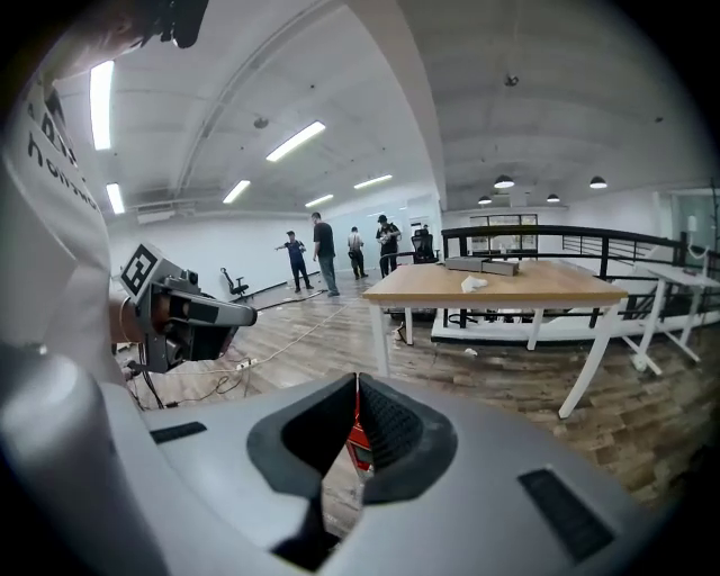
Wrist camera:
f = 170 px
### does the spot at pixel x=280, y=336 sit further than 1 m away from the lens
yes

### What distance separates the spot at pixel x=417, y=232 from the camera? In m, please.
roughly 4.01 m

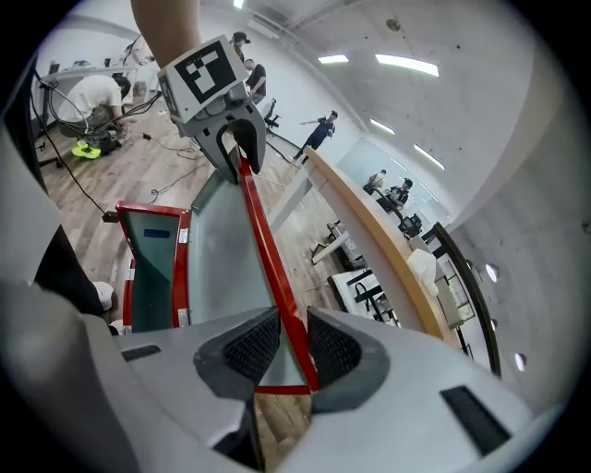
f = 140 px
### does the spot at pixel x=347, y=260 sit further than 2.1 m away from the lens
no

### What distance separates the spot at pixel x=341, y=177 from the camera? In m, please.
roughly 0.32 m

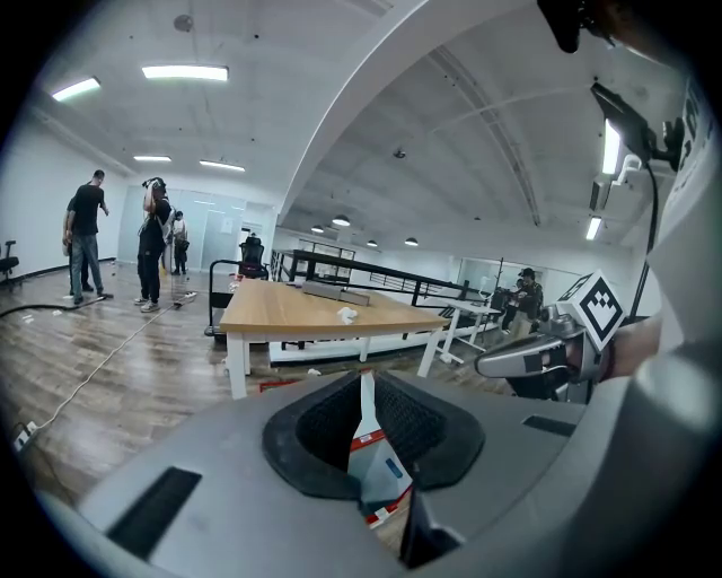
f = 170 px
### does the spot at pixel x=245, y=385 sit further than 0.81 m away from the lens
no

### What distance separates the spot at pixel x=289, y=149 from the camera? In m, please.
roughly 3.22 m

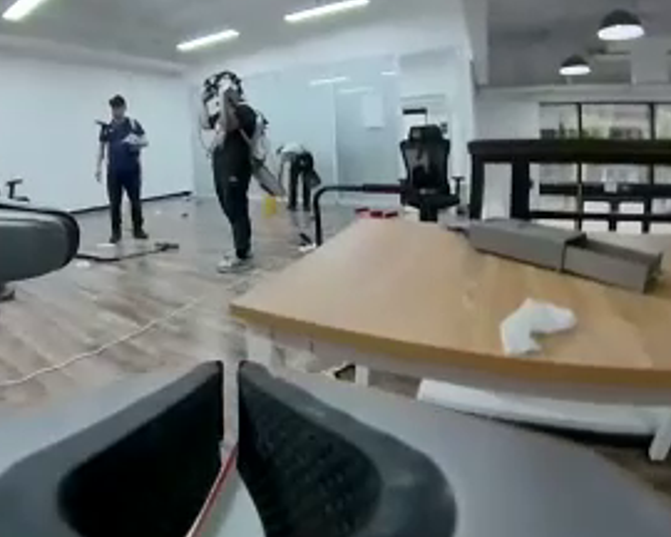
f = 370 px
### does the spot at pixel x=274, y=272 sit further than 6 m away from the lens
no

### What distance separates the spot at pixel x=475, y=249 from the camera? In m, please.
roughly 0.97 m

